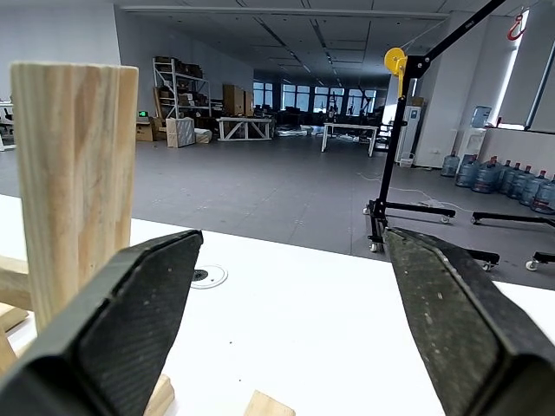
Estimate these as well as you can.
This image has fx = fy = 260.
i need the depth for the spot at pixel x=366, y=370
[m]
0.255 meters.
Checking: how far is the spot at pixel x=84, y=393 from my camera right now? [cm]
4.8 centimeters.
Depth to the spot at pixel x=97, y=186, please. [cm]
11.1 centimeters.
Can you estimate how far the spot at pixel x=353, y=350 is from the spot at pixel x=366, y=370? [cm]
2.4 centimeters.
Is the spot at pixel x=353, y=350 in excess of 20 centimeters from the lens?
Yes.
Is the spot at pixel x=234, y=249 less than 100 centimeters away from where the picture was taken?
Yes.
